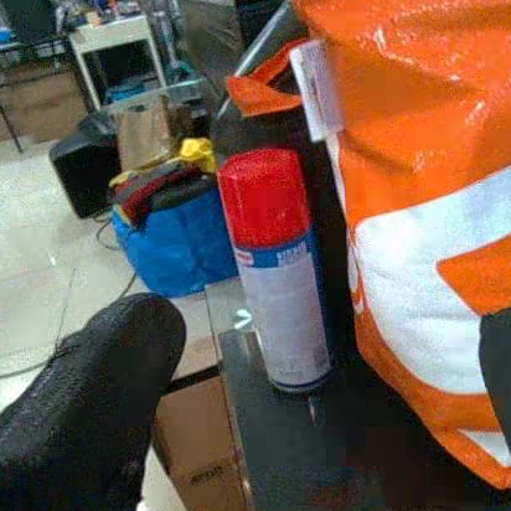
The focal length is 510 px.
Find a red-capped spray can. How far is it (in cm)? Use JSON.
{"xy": [263, 189], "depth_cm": 32.5}
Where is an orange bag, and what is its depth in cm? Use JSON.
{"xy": [507, 154], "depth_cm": 22.5}
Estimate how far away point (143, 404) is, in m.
0.084
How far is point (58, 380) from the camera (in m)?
0.070
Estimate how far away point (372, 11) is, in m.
0.224
